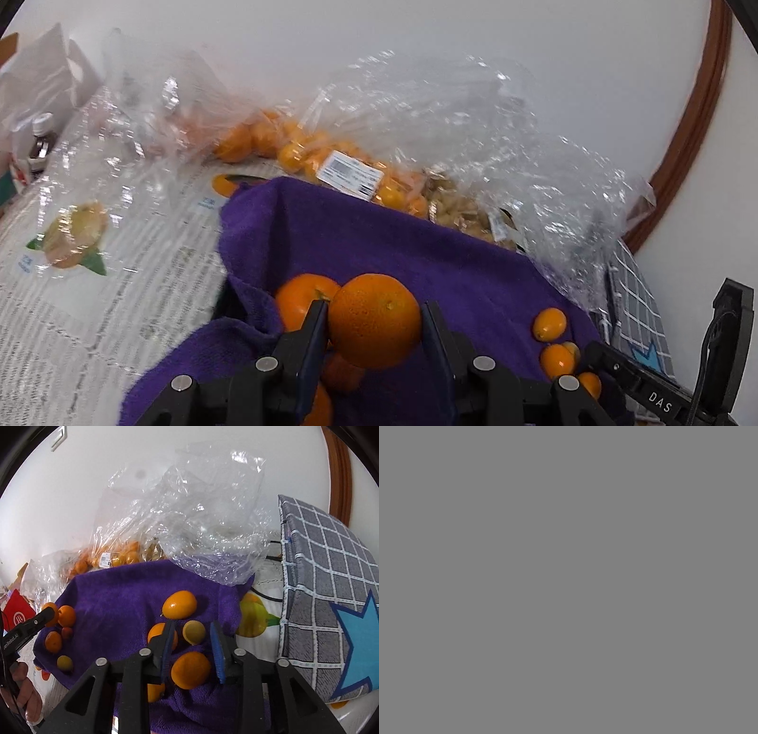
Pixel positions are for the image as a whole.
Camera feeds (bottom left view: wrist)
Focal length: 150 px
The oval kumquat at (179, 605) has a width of 4 centimeters.
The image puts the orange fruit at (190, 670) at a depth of 11 centimeters.
